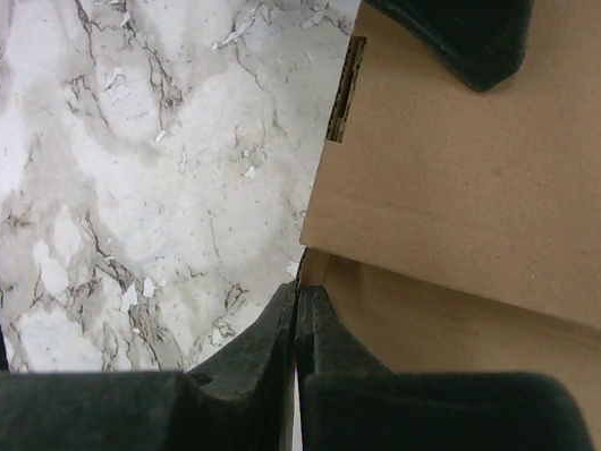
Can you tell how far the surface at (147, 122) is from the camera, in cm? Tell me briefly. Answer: 20.0 cm from the camera.
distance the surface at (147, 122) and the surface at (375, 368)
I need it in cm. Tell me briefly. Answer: Estimated: 16.1 cm.
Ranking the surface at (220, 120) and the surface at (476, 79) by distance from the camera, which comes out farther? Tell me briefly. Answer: That would be the surface at (220, 120).
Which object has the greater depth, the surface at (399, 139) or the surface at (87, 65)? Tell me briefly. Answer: It would be the surface at (87, 65).
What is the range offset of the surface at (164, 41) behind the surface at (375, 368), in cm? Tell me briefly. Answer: It's 11.8 cm deeper.
